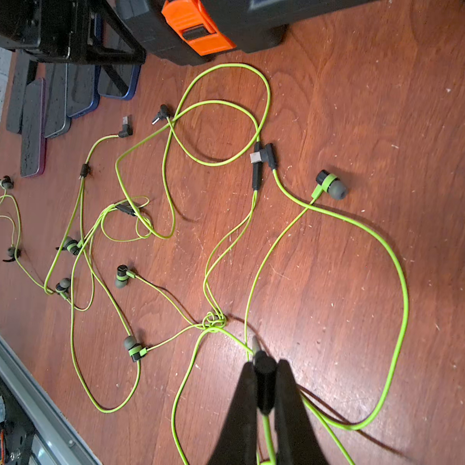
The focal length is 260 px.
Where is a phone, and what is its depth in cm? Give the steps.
Pixel: (33, 113)
Endpoints: (32, 176), (35, 80)
Size in pixels = √((35 - 32)² + (176 - 80)²) = 96 px
True size ≈ 14.5 cm
Depth = focal length · true size / size in pixels = 260 · 14.5 / 96 = 39.3 cm
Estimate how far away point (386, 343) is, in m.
0.158
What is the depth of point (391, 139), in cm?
16.4
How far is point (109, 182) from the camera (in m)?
0.311
